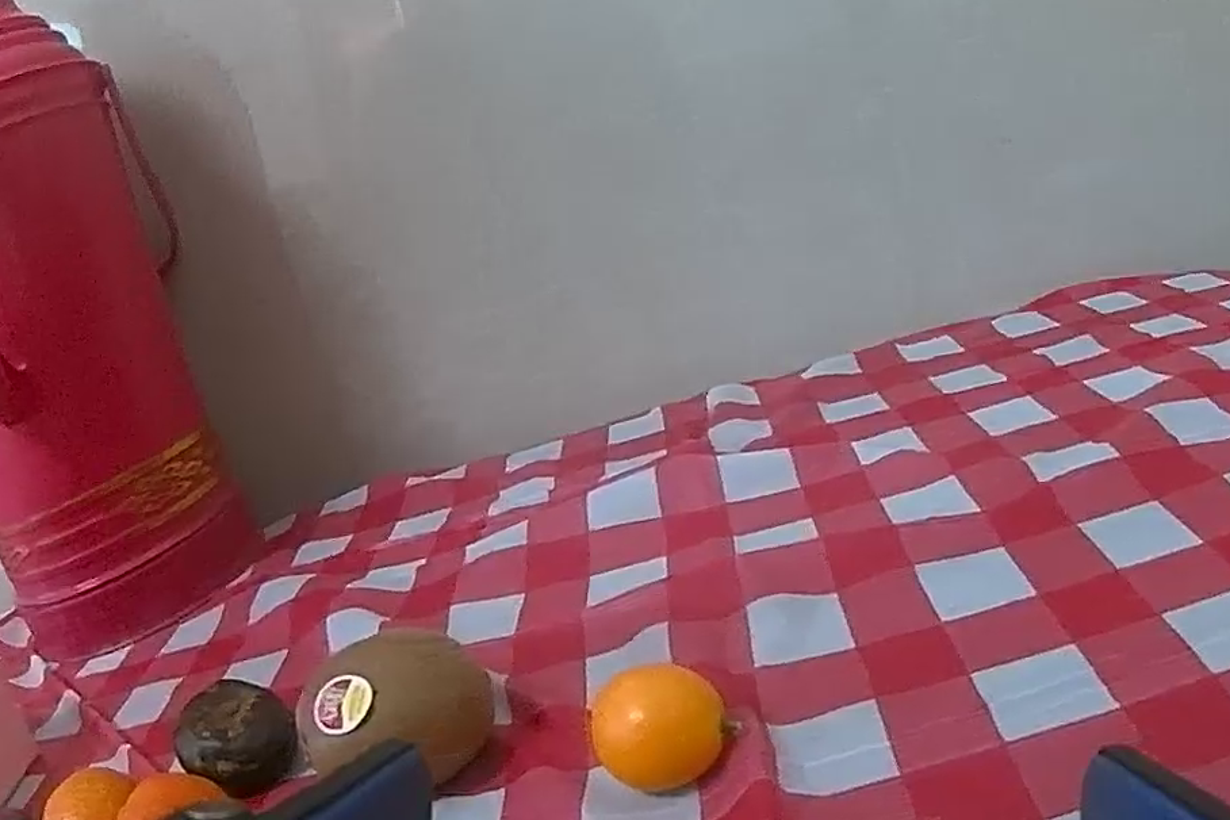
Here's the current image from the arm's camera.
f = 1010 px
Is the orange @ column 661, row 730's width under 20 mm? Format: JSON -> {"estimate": false}
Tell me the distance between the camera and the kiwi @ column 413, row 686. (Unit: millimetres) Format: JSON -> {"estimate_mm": 254}
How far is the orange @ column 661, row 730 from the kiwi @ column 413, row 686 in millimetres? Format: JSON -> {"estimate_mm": 71}
